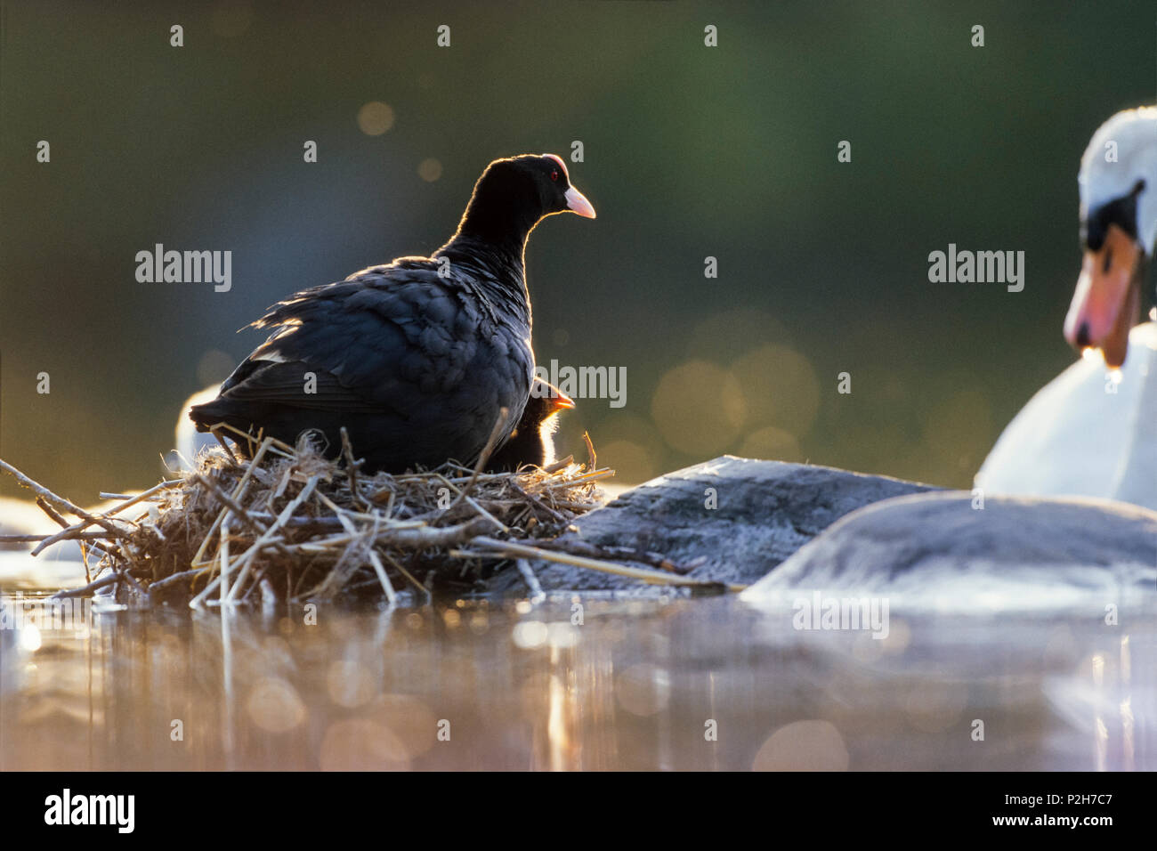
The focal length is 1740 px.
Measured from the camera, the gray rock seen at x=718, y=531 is 1.056 metres away.
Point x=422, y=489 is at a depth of 1.141 metres.
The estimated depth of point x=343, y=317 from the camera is 1.191 metres.
